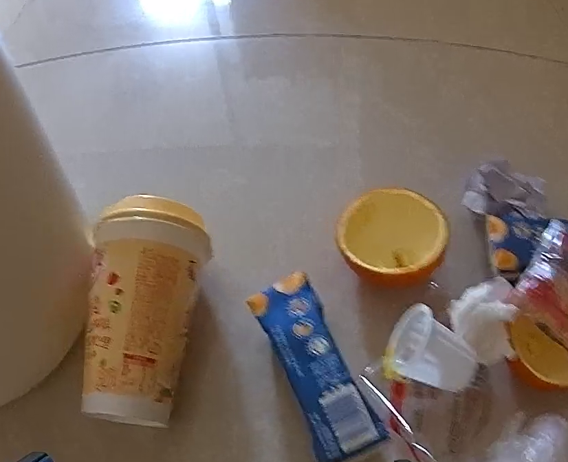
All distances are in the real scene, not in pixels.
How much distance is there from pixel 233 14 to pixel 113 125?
0.221 m

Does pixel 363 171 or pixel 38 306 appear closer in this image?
pixel 38 306

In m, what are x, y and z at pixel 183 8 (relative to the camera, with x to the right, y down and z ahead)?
(-0.119, -0.294, 0.627)

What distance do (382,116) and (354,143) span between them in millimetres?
48

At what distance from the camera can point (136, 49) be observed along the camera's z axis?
58.2 centimetres

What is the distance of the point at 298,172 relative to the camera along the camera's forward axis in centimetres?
45.7

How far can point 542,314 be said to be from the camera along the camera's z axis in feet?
0.968

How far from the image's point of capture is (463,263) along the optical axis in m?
0.384

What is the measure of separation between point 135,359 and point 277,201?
0.655 ft

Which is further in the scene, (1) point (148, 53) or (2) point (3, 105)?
(1) point (148, 53)

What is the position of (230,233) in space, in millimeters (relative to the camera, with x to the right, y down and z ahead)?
(-43, 1, 423)

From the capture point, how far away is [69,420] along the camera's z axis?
323 millimetres

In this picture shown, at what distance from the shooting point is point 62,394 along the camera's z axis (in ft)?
1.084

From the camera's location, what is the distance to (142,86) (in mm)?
541

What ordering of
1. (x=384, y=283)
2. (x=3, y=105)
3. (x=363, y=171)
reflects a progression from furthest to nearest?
(x=363, y=171), (x=384, y=283), (x=3, y=105)

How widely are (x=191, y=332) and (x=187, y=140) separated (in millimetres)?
205

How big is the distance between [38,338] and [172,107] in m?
0.297

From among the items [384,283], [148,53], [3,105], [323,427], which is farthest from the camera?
[148,53]

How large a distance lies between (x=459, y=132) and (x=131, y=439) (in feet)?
1.300

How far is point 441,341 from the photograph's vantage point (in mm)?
291

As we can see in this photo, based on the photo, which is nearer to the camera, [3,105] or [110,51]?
[3,105]

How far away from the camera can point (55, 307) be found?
0.978 ft

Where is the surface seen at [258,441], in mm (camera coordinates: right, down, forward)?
(-15, 133, 314)
